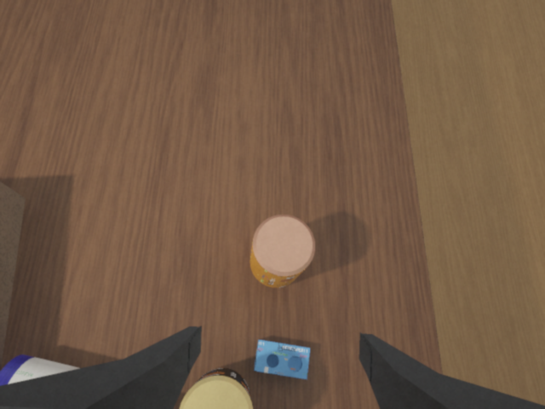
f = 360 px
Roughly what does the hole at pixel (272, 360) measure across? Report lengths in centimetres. 1.6 cm
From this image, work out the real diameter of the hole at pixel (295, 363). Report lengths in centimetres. 1.9 cm
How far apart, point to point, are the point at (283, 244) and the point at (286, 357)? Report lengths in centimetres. 15.5 cm
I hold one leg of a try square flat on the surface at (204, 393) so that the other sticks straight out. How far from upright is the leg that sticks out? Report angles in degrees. 0 degrees
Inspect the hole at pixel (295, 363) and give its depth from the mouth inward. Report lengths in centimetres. 0.6 cm
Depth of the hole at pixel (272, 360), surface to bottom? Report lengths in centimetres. 1.3 cm
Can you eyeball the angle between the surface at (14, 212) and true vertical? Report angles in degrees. 0 degrees
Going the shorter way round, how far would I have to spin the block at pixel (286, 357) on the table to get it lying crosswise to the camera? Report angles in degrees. 9 degrees
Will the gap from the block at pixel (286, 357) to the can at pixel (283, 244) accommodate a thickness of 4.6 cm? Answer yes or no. yes
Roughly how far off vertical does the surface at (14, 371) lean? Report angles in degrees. 54 degrees
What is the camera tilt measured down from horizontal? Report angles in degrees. 69 degrees
